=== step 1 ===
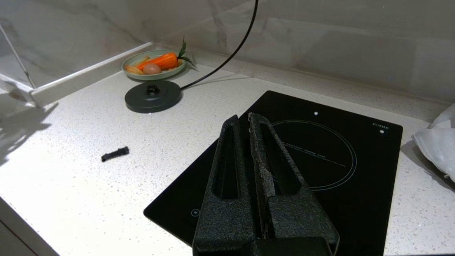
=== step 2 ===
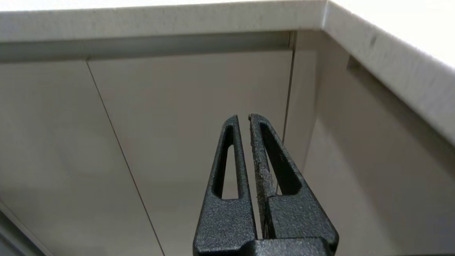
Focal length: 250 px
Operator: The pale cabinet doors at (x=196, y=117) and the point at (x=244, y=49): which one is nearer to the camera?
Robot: the point at (x=244, y=49)
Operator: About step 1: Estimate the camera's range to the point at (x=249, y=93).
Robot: ~63.5 centimeters
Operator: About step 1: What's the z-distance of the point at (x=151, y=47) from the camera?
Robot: ~84.7 centimeters
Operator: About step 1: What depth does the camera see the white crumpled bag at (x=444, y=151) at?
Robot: ~39.7 centimeters
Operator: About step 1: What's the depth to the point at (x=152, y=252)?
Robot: ~32.7 centimeters
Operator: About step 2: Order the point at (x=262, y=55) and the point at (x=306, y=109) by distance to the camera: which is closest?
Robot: the point at (x=262, y=55)
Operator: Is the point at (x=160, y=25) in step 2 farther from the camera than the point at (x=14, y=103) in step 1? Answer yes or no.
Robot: no
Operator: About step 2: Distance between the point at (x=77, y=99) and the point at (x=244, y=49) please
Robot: ~28.0 centimeters
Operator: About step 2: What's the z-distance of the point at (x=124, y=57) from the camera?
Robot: ~36.6 centimeters
